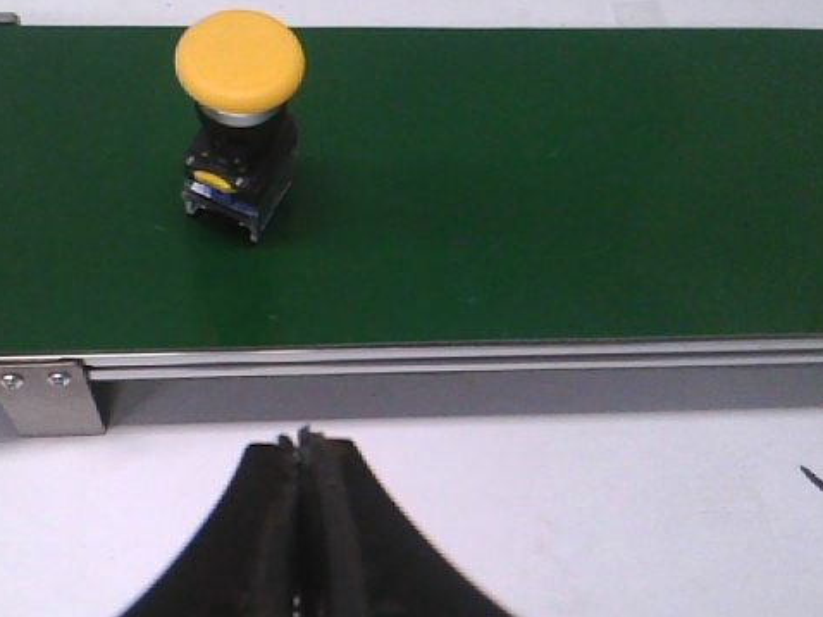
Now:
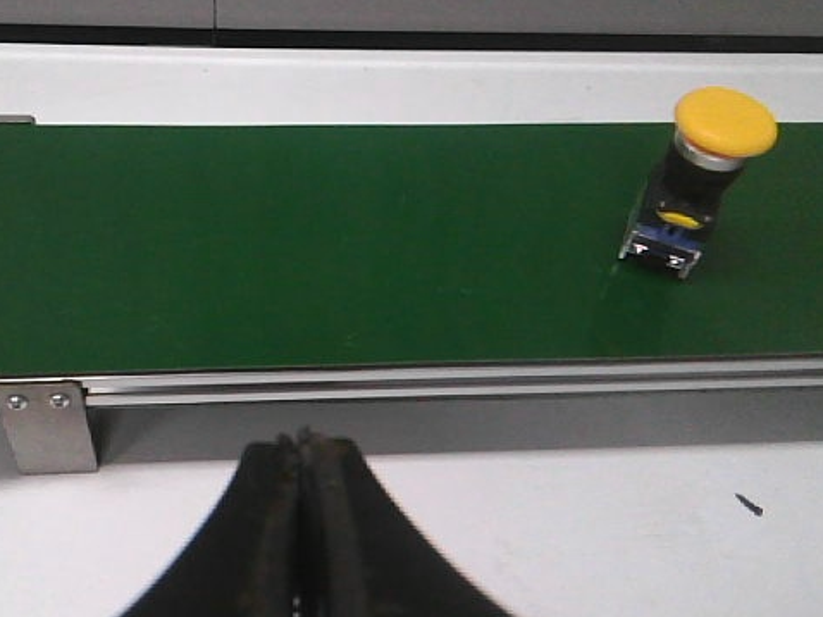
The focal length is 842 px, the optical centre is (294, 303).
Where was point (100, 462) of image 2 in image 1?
[108, 425]
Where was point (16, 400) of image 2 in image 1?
[10, 379]
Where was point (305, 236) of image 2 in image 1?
[340, 177]
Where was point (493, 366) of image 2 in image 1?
[553, 345]
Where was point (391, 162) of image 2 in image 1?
[442, 79]
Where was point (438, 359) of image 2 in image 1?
[491, 337]
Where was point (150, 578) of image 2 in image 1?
[165, 555]
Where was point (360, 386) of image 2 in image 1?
[400, 364]
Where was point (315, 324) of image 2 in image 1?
[351, 292]
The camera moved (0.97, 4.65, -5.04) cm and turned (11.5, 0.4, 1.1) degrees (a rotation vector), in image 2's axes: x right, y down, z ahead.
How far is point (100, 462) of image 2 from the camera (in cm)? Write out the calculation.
Same point in image 1: (108, 425)
Lens distortion: small
Corrected for the turn = (108, 425) rotated by (-11.5, -0.4, -1.1) degrees = (96, 609)
Shift in y = 609 - 462 = 147 px
Pixels from centre = 609 - 303 = 306 px
Depth = (focal length * move down - pixels from centre * move ahead) / shift = (842 * 4.65 - 306 * (-5.04)) / 147 = (3915.3 - (-1542.24)) / 147 = 5457.54 / 147 = 37.1 cm
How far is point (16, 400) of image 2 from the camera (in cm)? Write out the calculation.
Same point in image 1: (10, 379)
Lens distortion: small
Corrected for the turn = (10, 379) rotated by (-11.5, -0.4, -1.1) degrees = (-5, 561)
Shift in y = 561 - 400 = 161 px
Pixels from centre = 561 - 303 = 258 px
Depth = (focal length * move down - pixels from centre * move ahead) / shift = (842 * 4.65 - 258 * (-5.04)) / 161 = (3915.3 - (-1300.32)) / 161 = 5215.62 / 161 = 32.4 cm
